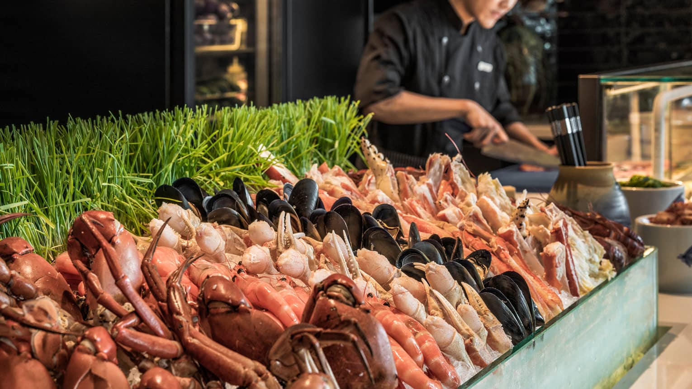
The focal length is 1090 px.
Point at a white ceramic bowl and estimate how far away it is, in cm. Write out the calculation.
Position in the image: (652, 198)
Edges: (628, 204), (684, 189)
Span in pixels = sqrt((684 - 628)^2 + (204 - 189)^2) = 58 px
Actual span ≈ 11.3 cm
Depth = focal length * actual span / span in pixels = 1090 * 11.3 / 58 = 212.4 cm
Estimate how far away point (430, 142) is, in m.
3.329
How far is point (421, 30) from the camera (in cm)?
324.0
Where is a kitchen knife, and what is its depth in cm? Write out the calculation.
Position in the image: (519, 154)
Edges: (482, 147), (559, 161)
Span in pixels = sqrt((559 - 482)^2 + (161 - 147)^2) = 78 px
Actual span ≈ 20.9 cm
Depth = focal length * actual span / span in pixels = 1090 * 20.9 / 78 = 292.1 cm
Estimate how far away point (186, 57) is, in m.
2.830
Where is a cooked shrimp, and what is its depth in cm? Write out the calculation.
Position in the image: (396, 330)
Edges: (370, 298), (422, 367)
Span in pixels = sqrt((422 - 370)^2 + (367 - 298)^2) = 86 px
Actual span ≈ 10.1 cm
Depth = focal length * actual span / span in pixels = 1090 * 10.1 / 86 = 128.0 cm
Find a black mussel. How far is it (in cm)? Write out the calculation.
Position in the image: (514, 300)
Edges: (496, 275), (535, 328)
Span in pixels = sqrt((535 - 496)^2 + (328 - 275)^2) = 66 px
Actual span ≈ 8.5 cm
Depth = focal length * actual span / span in pixels = 1090 * 8.5 / 66 = 140.4 cm
